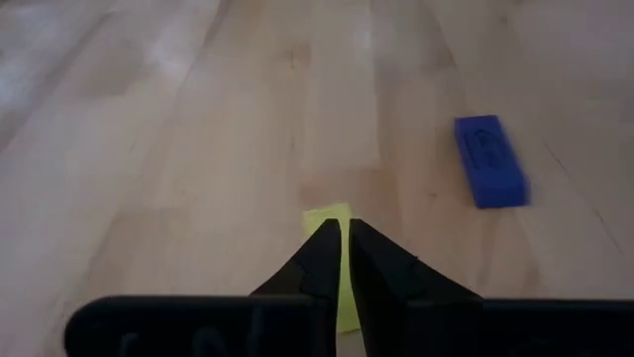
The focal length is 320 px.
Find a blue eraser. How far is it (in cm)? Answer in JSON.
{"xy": [498, 182], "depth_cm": 13.4}
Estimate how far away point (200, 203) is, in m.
0.158
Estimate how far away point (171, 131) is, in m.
0.197
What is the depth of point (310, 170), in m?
0.162
